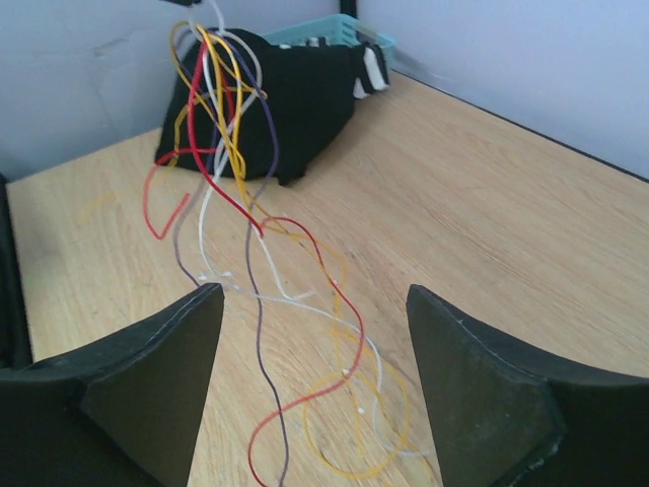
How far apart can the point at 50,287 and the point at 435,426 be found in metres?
0.504

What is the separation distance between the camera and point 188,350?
0.109m

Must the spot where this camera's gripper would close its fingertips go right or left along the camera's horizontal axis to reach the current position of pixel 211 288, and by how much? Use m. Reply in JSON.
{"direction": "left", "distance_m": 0.033}

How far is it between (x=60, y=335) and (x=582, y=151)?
2.373ft

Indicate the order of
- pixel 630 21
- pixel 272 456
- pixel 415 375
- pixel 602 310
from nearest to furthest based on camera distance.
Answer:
1. pixel 272 456
2. pixel 415 375
3. pixel 602 310
4. pixel 630 21

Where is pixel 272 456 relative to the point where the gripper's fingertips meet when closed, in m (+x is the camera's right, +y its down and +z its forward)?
(-0.038, 0.151, 0.169)

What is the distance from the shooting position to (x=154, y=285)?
0.456 metres

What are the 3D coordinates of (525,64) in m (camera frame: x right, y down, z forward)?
(0.301, -0.274, 0.597)

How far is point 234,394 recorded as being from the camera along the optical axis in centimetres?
35.7

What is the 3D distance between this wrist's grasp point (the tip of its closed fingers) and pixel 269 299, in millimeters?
288

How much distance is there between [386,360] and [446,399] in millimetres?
271

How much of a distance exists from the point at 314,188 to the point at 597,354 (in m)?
0.373

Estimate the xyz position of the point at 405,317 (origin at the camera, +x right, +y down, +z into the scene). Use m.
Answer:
(0.078, 0.071, 0.398)

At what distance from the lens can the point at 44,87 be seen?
2.079 ft

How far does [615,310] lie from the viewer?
38.0 cm

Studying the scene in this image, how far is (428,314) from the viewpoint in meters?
0.124

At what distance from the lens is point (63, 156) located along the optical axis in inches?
27.77

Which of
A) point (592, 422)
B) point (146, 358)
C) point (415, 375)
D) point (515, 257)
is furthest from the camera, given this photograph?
point (515, 257)

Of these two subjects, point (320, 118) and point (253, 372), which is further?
point (320, 118)

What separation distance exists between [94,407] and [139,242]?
0.489 m

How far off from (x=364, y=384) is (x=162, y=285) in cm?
25.6

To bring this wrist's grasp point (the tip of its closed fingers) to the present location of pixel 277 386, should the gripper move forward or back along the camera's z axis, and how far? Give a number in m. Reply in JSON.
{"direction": "forward", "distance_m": 0.211}

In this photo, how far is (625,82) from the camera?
50.1 centimetres

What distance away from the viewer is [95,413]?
65mm

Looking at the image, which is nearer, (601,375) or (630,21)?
(601,375)

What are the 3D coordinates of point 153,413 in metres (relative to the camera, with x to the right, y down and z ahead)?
(-0.038, 0.037, 0.088)

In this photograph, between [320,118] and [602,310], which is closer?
[602,310]
